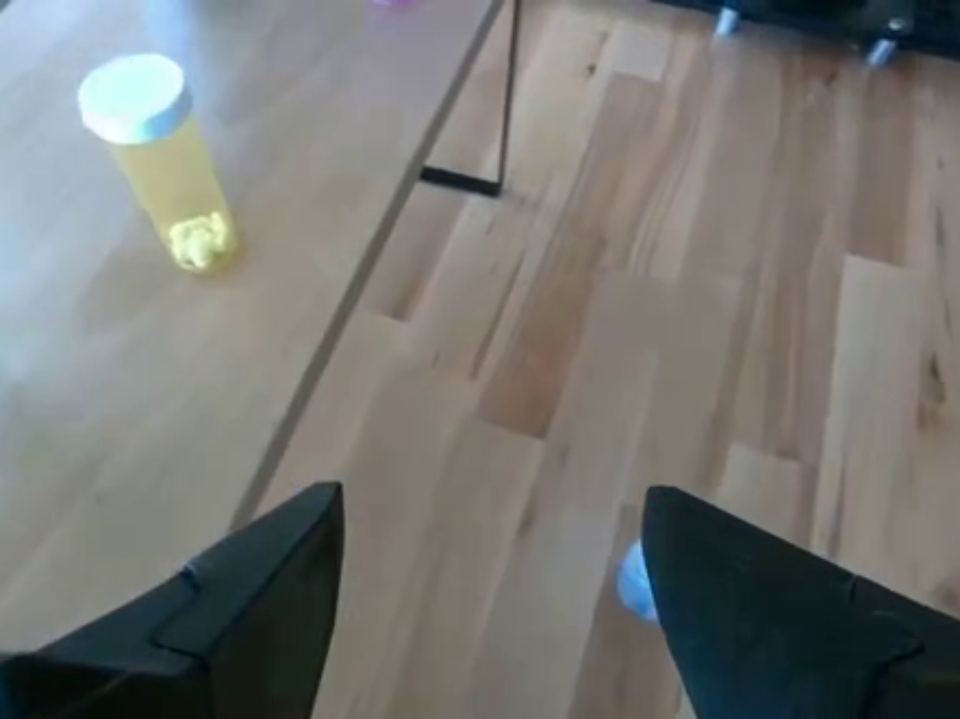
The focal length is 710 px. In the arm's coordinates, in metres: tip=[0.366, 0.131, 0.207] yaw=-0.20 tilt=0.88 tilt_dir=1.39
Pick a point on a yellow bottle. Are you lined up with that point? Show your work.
Yellow bottle: pixel (131, 96)
Going straight down, the gripper lands at: (486, 704)
Offset right in the image ≈ -0.088 m
Offset up in the image ≈ 0.115 m
Image right, in the arm's axes = (cos(yaw), sin(yaw)) = (cos(-0.20), sin(-0.20)) = (0.980, -0.199)
Image up, in the arm's axes = (-sin(yaw), cos(yaw)) = (0.199, 0.980)
Move = offset right × image right + offset up × image up = -0.088 × (0.980, -0.199) + 0.115 × (0.199, 0.980) = (-0.063, 0.130) m
New position = tip + move = (0.366, 0.131) + (-0.063, 0.130) = (0.303, 0.261) m
Distance to move = √((-0.063)² + 0.130²) = 0.144 m
Lined up (within 0.02 m)? 0.144 ≥ 0.02, so no
